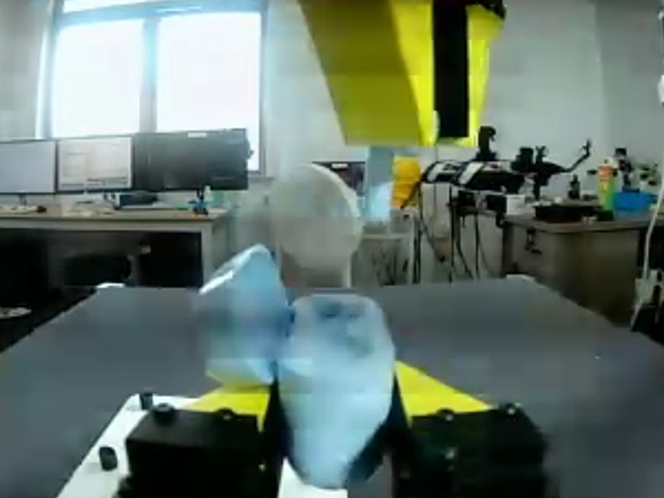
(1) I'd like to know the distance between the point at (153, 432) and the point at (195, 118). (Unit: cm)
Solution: Just about 292.4 centimetres.
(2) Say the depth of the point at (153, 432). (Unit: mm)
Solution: Approximately 71 millimetres.
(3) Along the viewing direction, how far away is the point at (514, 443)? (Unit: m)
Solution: Roughly 0.070 metres from the viewpoint.
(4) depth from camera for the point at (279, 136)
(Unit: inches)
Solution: Its depth is about 108.3 inches.
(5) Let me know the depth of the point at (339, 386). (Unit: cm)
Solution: I'd say 9.4 centimetres.
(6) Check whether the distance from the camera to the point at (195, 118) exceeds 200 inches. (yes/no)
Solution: No
